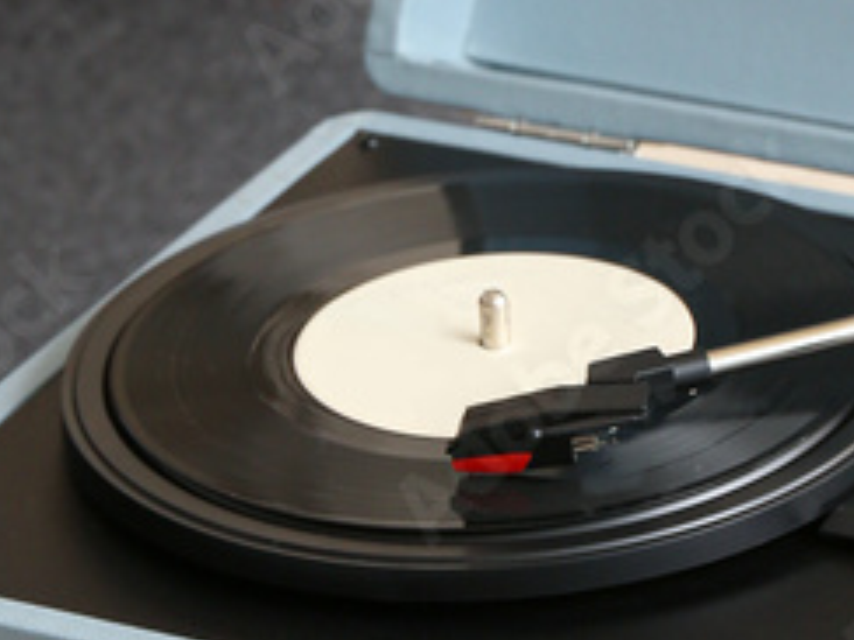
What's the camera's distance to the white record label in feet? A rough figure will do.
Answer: Its depth is about 5 ft.
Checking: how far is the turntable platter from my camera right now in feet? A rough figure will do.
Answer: 5 ft, roughly.
